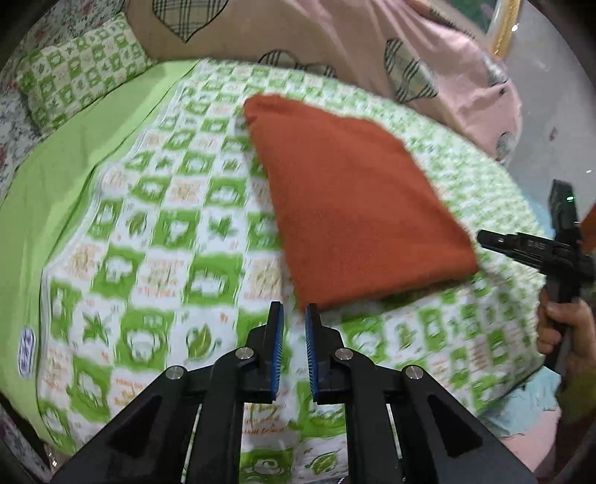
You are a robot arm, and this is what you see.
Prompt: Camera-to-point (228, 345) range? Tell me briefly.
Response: Its depth is about 13.5 cm.

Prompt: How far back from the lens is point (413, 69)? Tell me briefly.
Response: 41.2 cm.

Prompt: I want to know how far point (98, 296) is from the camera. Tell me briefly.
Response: I'd estimate 12.2 cm.

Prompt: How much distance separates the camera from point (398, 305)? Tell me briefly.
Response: That's 18.2 cm.

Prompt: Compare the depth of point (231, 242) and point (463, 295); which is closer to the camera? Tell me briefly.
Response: Closer: point (231, 242)

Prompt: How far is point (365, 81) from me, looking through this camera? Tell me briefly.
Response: Maybe 46.3 cm.

